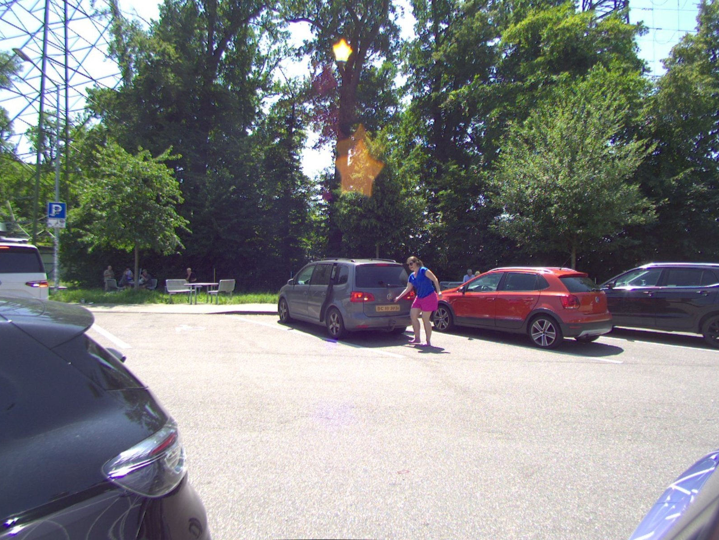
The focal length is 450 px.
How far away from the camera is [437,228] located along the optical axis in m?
25.2

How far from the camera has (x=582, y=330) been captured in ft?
27.1

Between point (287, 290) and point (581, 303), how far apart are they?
6.47m

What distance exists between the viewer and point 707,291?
9.12 m

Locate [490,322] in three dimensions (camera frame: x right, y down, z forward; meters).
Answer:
(2.68, 1.05, 9.51)

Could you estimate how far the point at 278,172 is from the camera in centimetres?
2561

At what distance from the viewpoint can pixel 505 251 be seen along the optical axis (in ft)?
78.4

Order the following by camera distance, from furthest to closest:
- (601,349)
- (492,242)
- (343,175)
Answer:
(343,175) > (492,242) > (601,349)

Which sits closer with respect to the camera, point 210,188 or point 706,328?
point 706,328

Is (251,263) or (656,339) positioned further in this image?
(251,263)

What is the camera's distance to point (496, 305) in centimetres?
941

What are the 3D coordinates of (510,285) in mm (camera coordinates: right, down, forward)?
(3097, 296, 9510)

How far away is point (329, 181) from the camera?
28.4 metres

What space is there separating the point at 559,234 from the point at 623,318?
29.1ft

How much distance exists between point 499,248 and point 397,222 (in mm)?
8042

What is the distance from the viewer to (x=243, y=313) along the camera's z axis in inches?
513

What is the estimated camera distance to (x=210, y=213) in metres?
26.3

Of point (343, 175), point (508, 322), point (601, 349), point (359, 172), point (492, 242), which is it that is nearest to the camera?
point (601, 349)

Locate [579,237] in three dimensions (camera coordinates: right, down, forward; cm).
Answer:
(884, -126, 1872)

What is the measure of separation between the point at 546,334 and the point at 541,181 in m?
10.4

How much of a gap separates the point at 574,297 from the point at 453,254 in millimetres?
18445

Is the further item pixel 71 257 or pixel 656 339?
pixel 71 257

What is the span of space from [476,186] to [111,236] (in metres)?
22.7
